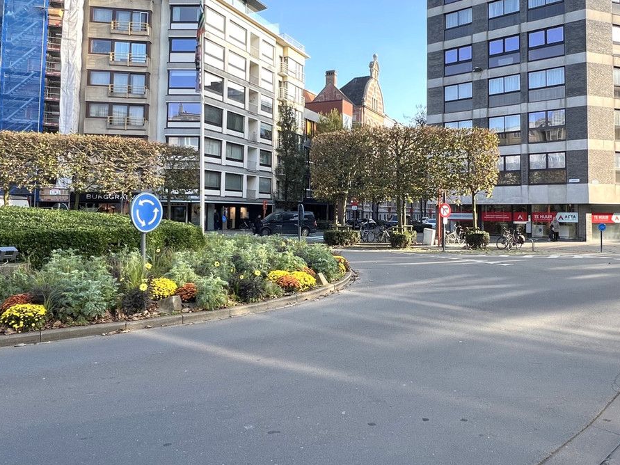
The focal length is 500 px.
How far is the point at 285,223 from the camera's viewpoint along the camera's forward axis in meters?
36.1

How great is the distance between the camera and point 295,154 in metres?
53.6

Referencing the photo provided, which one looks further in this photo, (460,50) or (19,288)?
(460,50)

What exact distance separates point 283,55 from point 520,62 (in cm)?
2960

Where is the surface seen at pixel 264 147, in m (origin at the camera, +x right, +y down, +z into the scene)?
(-4.52, -8.93, 53.06)

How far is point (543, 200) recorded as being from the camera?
1355 inches

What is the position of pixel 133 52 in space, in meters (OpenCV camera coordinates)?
(-15.03, -15.64, 44.75)

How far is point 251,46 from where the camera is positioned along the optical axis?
51.0m

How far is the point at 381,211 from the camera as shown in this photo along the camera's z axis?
76.0m

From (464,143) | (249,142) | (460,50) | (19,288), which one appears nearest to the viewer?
(19,288)

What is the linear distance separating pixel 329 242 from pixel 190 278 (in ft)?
55.9

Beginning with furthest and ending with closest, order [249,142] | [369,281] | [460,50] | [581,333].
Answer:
[249,142], [460,50], [369,281], [581,333]

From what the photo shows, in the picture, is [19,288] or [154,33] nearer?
[19,288]

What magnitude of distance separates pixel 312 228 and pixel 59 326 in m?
32.0

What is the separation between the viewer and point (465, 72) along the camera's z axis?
38.5 meters

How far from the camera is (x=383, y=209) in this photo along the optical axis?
7675cm

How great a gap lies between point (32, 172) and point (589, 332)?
2892 centimetres

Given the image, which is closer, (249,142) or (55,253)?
(55,253)

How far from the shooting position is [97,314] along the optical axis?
810 centimetres

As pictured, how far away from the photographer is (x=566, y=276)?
44.6ft

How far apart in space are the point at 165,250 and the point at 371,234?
17.4 metres

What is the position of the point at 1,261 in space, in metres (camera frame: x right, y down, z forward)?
(-5.88, 0.50, 10.70)

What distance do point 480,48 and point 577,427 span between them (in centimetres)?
3881
